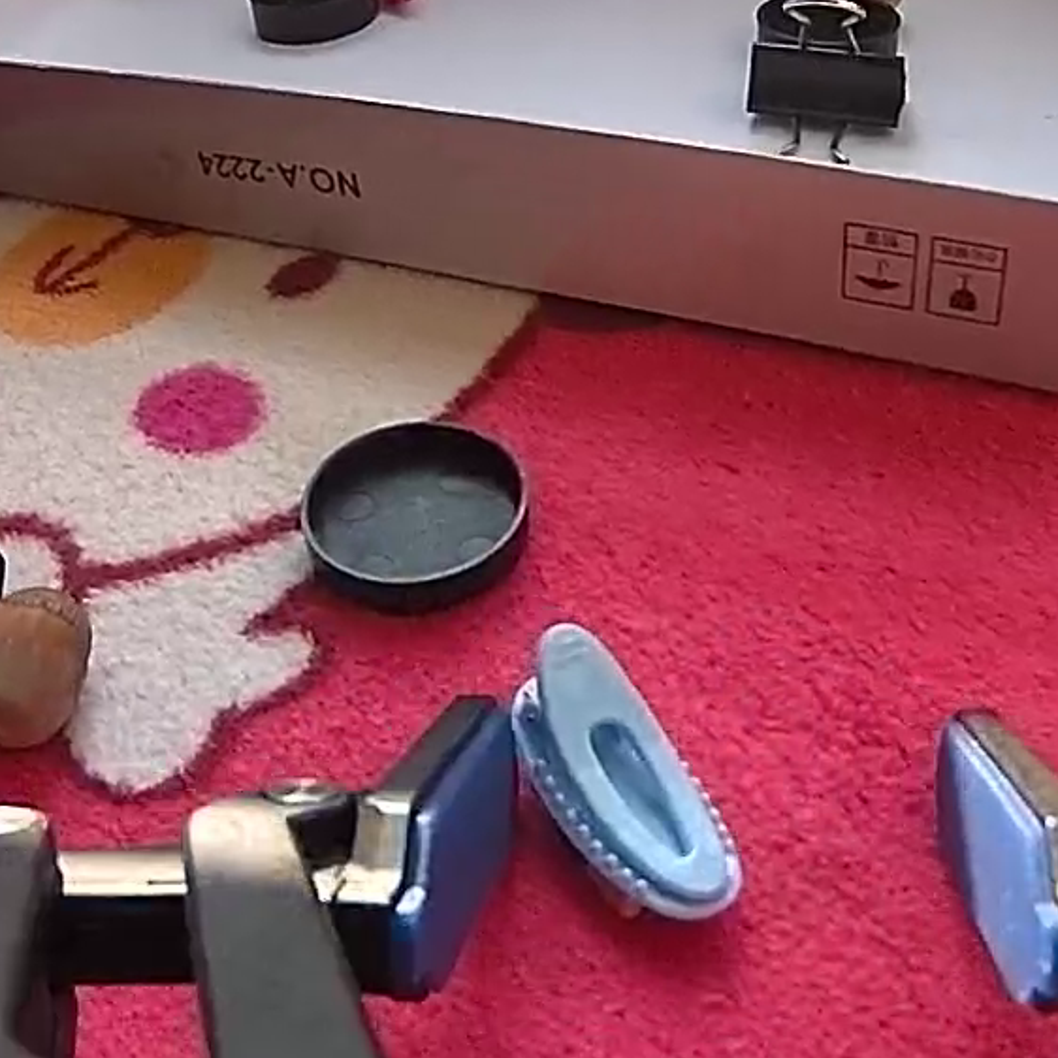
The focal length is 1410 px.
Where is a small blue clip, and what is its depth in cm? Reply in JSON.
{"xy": [624, 797], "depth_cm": 15.1}
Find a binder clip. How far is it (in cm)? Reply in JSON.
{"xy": [825, 81], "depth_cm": 29.0}
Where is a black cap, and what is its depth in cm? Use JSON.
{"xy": [416, 514], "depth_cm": 20.4}
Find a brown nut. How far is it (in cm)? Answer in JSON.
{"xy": [25, 669], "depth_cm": 16.7}
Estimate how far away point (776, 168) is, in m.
0.216
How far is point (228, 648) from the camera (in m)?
0.184
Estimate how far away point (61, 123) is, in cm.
26.1
